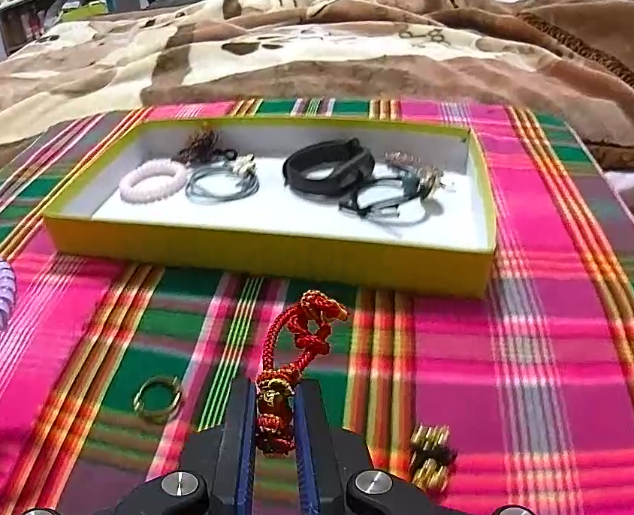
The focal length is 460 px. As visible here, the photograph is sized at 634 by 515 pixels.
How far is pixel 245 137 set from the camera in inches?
14.58

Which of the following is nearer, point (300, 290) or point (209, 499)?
point (209, 499)

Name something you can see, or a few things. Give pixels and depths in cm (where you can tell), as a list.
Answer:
- pink-green plaid cloth (537, 344): 21.2 cm
- pink coil bracelet (154, 183)
- gold ring (158, 397)
- red knotted cord charm (300, 333)
- yellow-walled tray (274, 251): 24.5 cm
- brown blanket (312, 29)

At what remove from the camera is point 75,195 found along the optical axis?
0.302 meters

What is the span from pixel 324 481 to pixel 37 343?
21.8cm

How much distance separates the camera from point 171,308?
244 millimetres

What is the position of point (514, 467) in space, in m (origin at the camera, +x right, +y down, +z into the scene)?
(0.083, 0.084, 0.164)

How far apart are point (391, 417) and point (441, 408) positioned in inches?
0.90

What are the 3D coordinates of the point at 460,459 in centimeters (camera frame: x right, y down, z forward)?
(6.0, 8.1, 17.0)

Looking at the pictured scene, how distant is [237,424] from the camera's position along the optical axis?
9.3 centimetres

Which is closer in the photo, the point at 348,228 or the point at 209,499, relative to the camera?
the point at 209,499

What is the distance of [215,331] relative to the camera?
230mm

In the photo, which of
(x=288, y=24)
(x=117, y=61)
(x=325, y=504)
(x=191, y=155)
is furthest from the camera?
(x=288, y=24)

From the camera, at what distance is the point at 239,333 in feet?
0.748

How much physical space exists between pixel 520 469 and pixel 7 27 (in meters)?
2.861

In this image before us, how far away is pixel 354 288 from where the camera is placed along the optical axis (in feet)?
0.818

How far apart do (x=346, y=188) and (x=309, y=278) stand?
0.287ft

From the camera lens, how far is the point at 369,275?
9.59 inches
